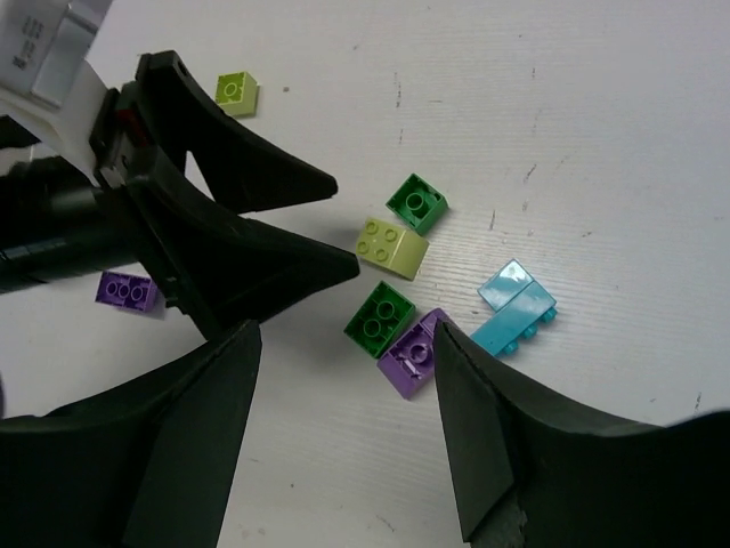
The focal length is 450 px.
Which arrow key, right or left, moves a cursor on this image from the small purple brick at column 120, row 290 toward the lime green brick at column 394, row 248? Right.
If this photo were turned upside down, would the lime green brick at column 394, row 248 show up to the right or left of the small purple brick at column 120, row 290? Left.
